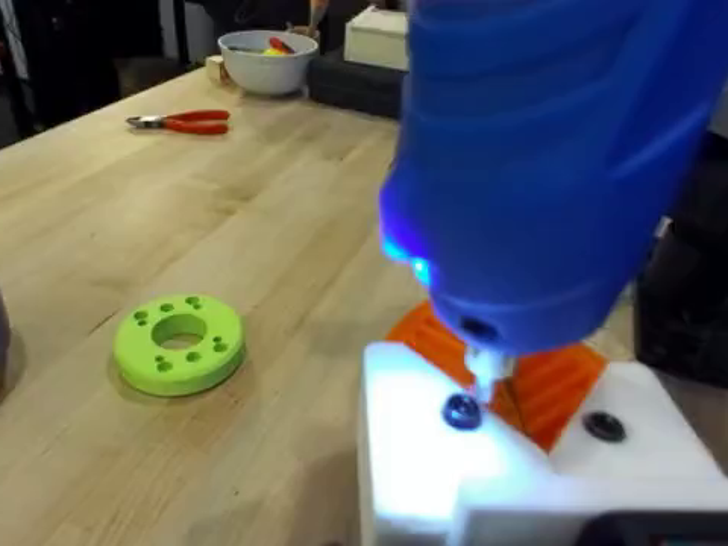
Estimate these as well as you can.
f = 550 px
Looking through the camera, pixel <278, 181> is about 62.5 cm away.
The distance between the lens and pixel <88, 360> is 37.8 cm.
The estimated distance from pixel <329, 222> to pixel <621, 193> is 47.5 cm.
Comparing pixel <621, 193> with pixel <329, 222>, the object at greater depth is pixel <329, 222>.
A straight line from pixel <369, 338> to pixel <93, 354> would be 20.0 cm long.
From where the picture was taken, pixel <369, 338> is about 42.2 cm away.
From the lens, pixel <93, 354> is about 38.2 cm away.
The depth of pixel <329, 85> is 83.0 cm.
